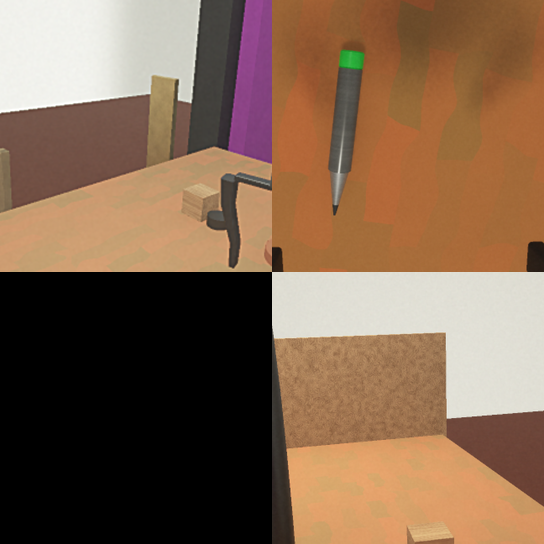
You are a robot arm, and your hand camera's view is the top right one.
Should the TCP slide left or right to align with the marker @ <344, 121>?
left
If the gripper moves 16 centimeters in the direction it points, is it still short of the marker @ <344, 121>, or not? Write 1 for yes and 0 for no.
0
